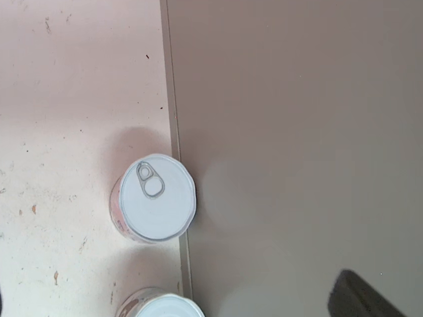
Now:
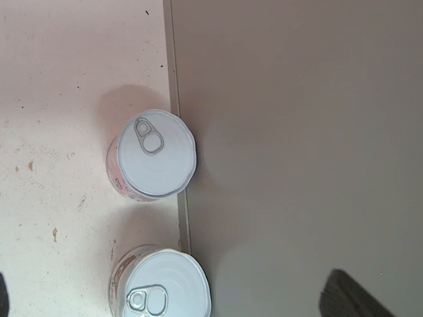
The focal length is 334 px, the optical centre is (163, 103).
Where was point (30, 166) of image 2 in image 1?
[33, 209]
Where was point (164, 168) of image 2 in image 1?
[165, 211]
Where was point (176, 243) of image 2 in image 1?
[177, 287]
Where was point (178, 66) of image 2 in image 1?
[177, 109]
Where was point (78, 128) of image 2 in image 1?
[80, 170]
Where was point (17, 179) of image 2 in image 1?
[20, 222]
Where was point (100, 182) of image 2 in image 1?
[101, 224]
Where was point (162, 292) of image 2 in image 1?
out of view
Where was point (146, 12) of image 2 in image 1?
[146, 56]
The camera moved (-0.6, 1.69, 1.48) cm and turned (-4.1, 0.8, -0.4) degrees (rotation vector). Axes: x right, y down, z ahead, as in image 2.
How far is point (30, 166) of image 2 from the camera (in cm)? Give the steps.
Same point in image 1: (33, 209)
Lens distortion: small, but non-square pixels can throw off triangulation
Estimated depth ≈ 31.9 cm
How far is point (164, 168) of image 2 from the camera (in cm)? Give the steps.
Same point in image 1: (165, 211)
Lens distortion: small, but non-square pixels can throw off triangulation
Estimated depth ≈ 29.6 cm
